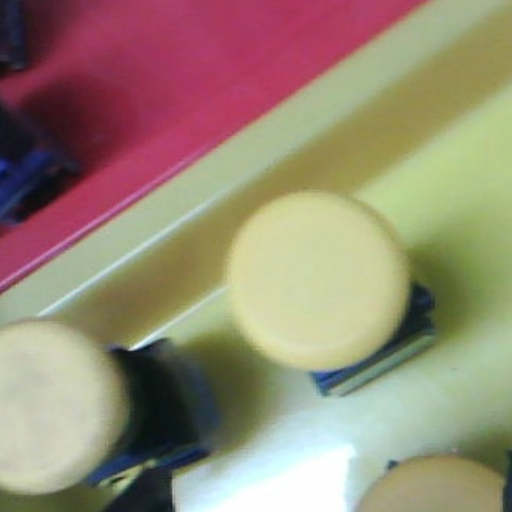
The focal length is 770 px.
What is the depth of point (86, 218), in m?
0.223
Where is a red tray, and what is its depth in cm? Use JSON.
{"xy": [162, 49], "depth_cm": 26.3}
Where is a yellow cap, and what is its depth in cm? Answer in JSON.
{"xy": [318, 273], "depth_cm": 15.8}
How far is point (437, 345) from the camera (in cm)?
22.8
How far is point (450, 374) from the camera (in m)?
0.226
